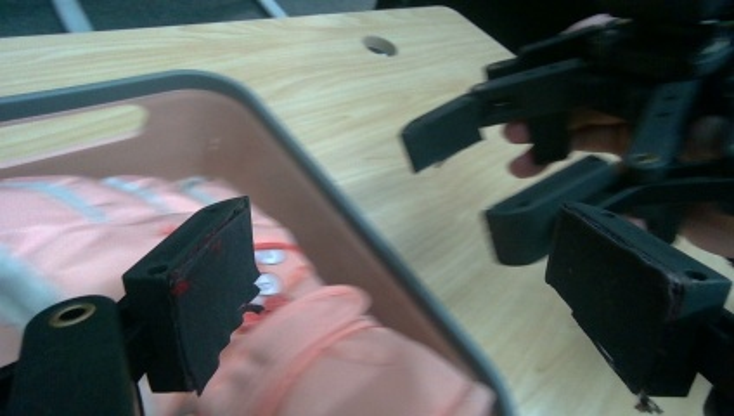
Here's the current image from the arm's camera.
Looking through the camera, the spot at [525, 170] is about 20.1 centimeters away.
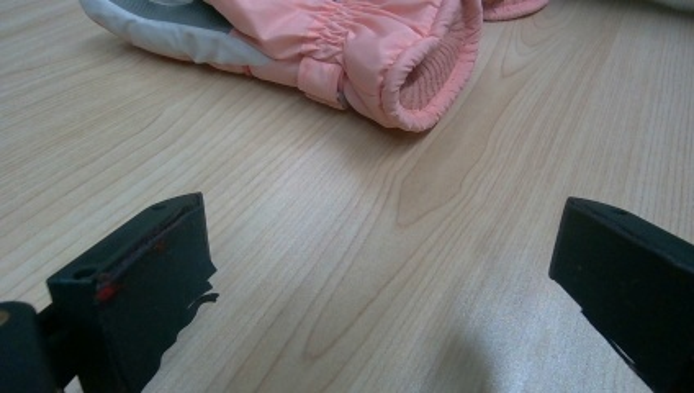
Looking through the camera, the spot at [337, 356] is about 10.8 centimeters away.
